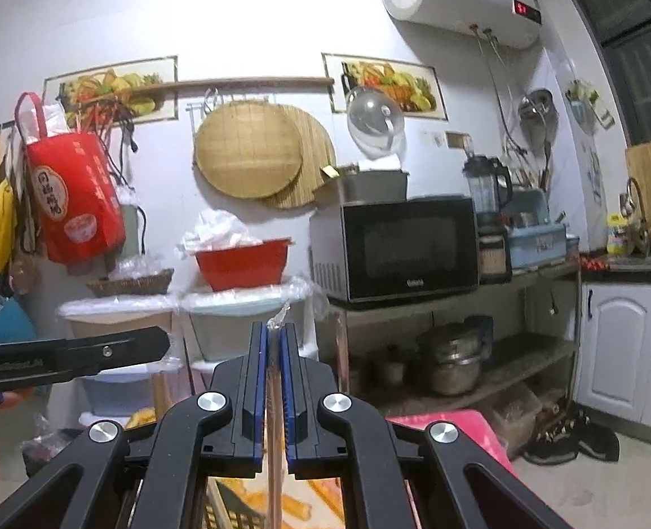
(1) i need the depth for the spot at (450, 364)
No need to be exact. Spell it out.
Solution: One hundred three centimetres.
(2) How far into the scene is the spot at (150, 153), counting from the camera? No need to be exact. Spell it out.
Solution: One hundred seven centimetres.
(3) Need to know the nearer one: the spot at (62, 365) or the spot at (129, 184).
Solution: The spot at (62, 365).
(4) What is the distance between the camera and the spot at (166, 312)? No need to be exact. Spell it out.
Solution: Eighty-one centimetres.
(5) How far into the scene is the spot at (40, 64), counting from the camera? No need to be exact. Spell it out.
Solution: Eighty-nine centimetres.
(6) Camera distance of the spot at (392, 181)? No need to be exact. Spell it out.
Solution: Ninety-five centimetres.
